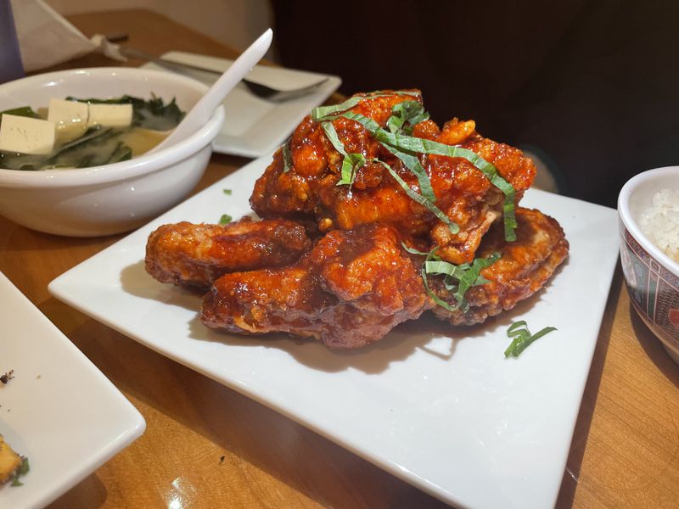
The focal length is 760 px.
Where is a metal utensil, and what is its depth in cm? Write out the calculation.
Pixel: (250, 84)
Edge pixels: (120, 50), (317, 89)
Apparent size = √((317 − 120)² + (89 − 50)²) = 201 px
Real size ≈ 14.9 cm
Depth = focal length × real size ÷ apparent size = 760 × 14.9 ÷ 201 = 56.3 cm
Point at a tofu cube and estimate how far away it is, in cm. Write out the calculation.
Pixel: (110, 115)
Edge pixels: (89, 115), (131, 114)
Apparent size = √((131 − 89)² + (115 − 114)²) = 42 px
Real size ≈ 2.6 cm
Depth = focal length × real size ÷ apparent size = 760 × 2.6 ÷ 42 = 47.0 cm
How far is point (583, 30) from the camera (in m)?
0.520
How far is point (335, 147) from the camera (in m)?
0.348
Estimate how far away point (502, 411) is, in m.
0.319
